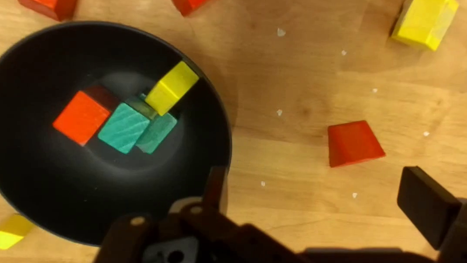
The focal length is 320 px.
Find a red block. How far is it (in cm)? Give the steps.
Position in the image: (81, 116)
Opposite edges: (67, 136), (105, 89)
Span in the image = √((105 − 67)² + (136 − 89)²) = 60 px
True span ≈ 4.9 cm
Depth = focal length × true span ÷ span in the image = 320 × 4.9 ÷ 60 = 26.1 cm
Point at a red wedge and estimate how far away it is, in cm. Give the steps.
Position in the image: (354, 142)
Opposite edges: (328, 147), (377, 138)
Span in the image = √((377 − 328)² + (147 − 138)²) = 50 px
True span ≈ 4.6 cm
Depth = focal length × true span ÷ span in the image = 320 × 4.6 ÷ 50 = 29.4 cm
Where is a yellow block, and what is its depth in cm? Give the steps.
Position in the image: (173, 85)
Opposite edges: (161, 78), (181, 97)
Span in the image = √((181 − 161)² + (97 − 78)²) = 28 px
True span ≈ 1.8 cm
Depth = focal length × true span ÷ span in the image = 320 × 1.8 ÷ 28 = 20.6 cm
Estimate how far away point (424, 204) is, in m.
0.14
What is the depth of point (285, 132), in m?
0.32
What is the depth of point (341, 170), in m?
0.34
